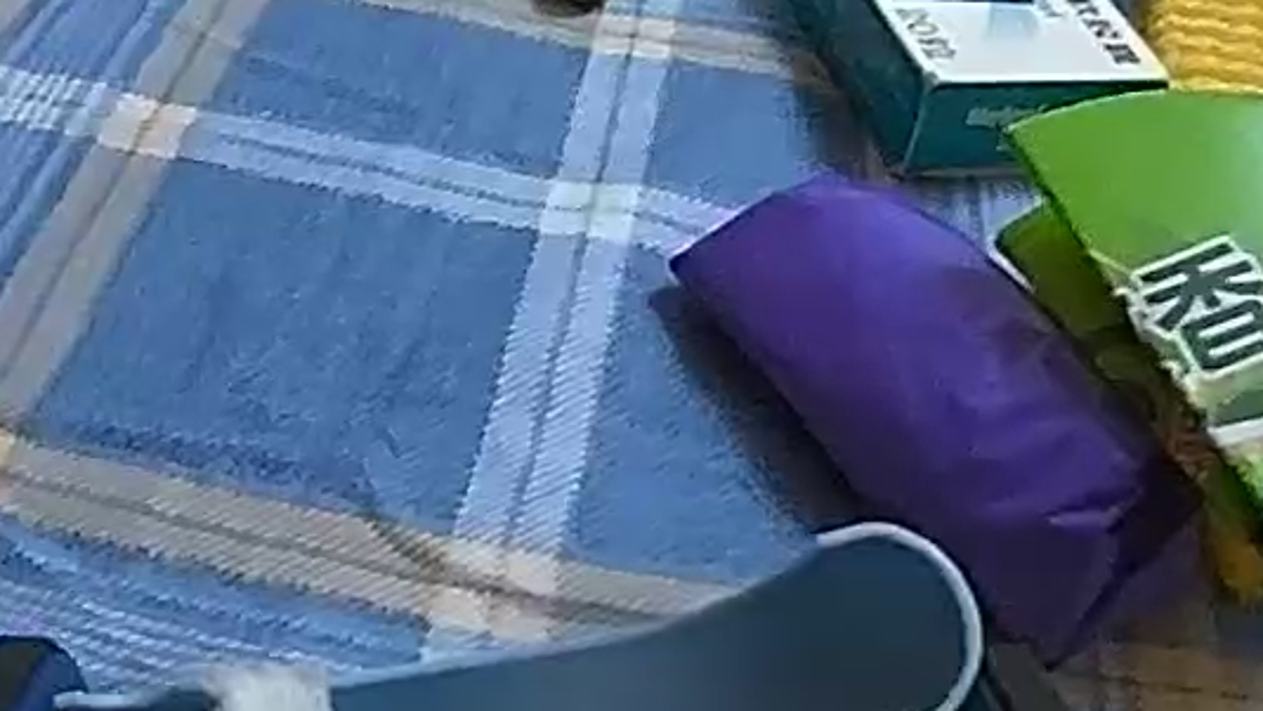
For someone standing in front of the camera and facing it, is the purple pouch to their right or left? left
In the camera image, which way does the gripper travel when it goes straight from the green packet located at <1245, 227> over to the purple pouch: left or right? left
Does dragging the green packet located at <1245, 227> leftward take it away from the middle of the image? no
